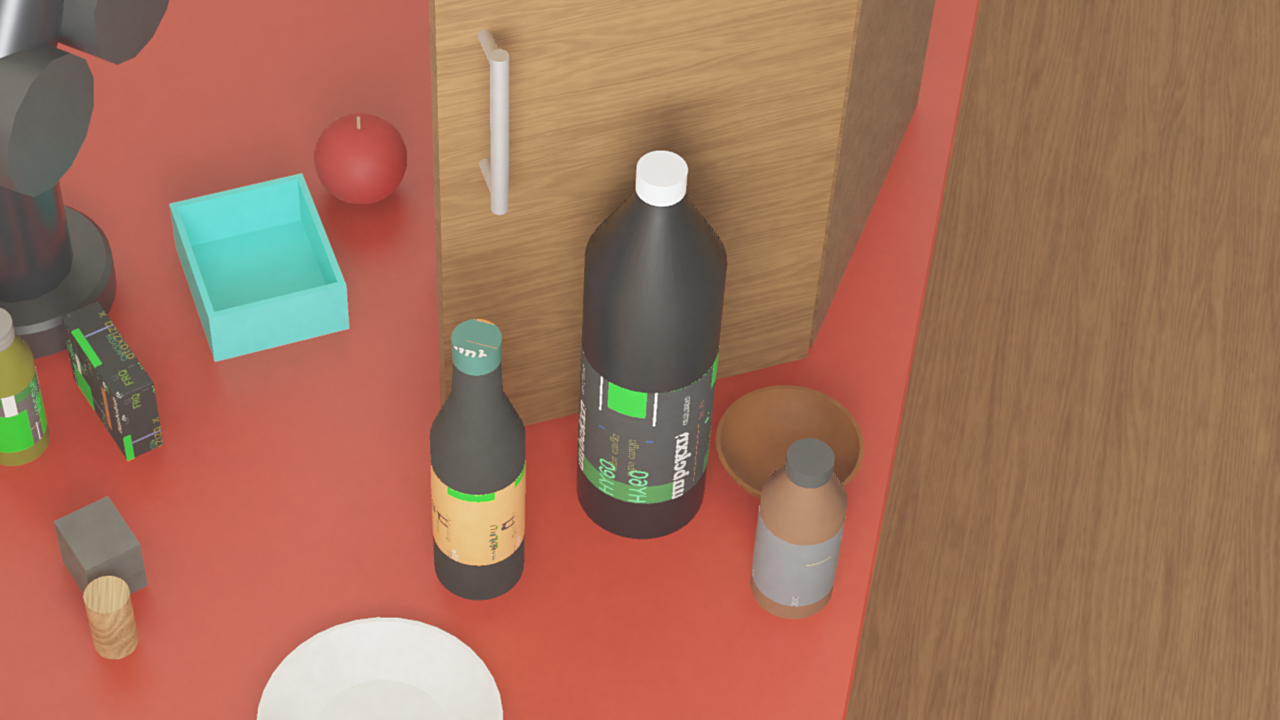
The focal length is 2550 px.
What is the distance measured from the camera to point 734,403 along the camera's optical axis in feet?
5.766

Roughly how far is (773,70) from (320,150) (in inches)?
16.89

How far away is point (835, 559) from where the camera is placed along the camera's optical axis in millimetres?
1651

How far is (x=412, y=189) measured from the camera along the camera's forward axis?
1.917 meters

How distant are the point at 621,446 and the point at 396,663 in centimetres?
20.0

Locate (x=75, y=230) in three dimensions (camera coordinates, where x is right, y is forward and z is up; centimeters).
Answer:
(-40.5, 182.9, 9.3)

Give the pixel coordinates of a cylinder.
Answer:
[111,617]

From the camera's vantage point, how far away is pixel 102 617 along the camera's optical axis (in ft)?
5.255

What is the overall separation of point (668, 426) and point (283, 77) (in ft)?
1.762

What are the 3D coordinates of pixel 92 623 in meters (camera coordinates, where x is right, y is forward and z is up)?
(-0.347, 1.613, -0.167)

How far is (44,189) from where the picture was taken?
66.62 inches

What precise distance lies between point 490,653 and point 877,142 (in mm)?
478

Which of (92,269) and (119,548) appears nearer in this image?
(119,548)

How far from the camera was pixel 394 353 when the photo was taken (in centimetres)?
181.3

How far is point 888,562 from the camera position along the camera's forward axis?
2713mm

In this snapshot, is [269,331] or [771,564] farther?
[269,331]

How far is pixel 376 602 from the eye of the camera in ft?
5.494

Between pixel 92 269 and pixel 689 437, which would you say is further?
pixel 92 269
